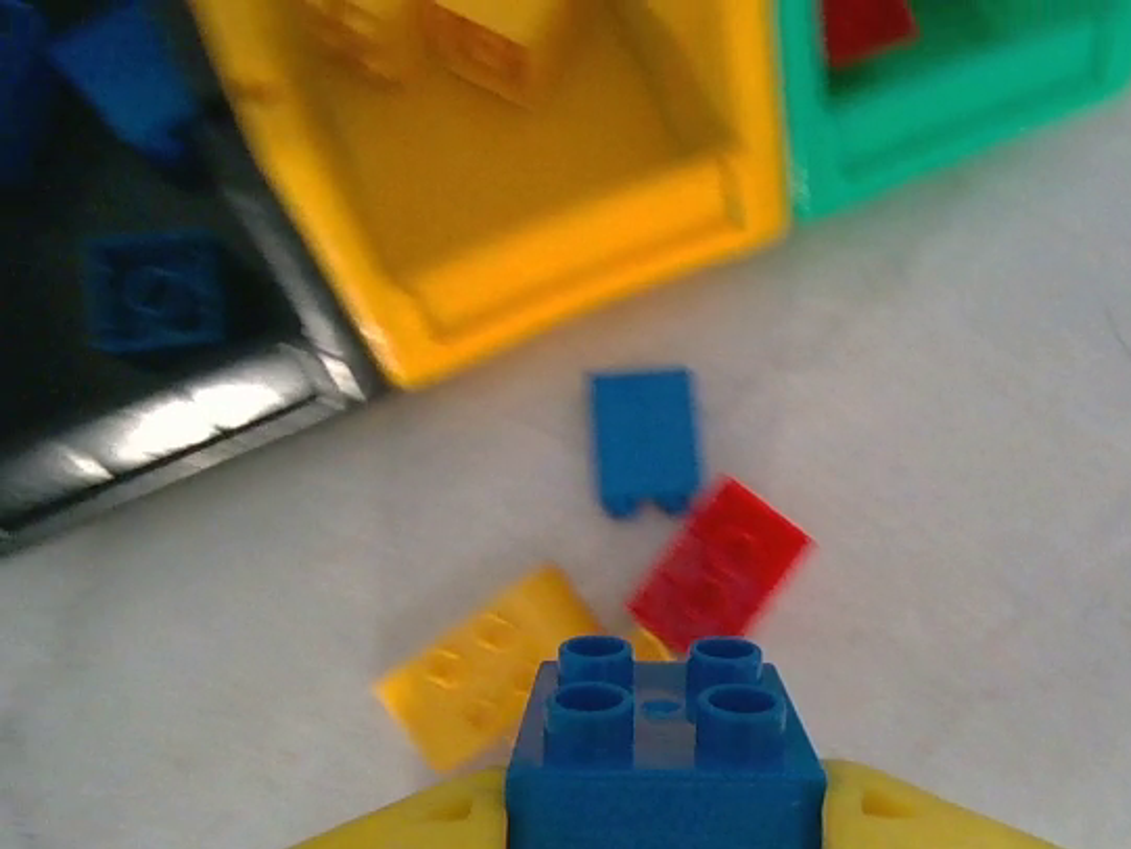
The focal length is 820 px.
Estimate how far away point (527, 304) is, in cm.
22.2
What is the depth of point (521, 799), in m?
0.078
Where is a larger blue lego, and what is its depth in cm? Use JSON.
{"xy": [34, 88], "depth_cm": 24.0}
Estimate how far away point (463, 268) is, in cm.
21.0
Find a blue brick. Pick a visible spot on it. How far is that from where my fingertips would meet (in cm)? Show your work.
Where the fingertips would meet: at (664, 815), depth ≈ 9.3 cm
Blue brick: at (151, 283), depth ≈ 22.8 cm
Forward = object depth − fingertip depth = 22.8 − 9.3 = 13.5 cm
Right of the fingertips ≈ -14.2 cm
Down from the fingertips ≈ -9.7 cm
Straight-line distance = √(forward² + right² + down²) = √(13.5² + (-14.2)² + (-9.7)²) = 21.9 cm
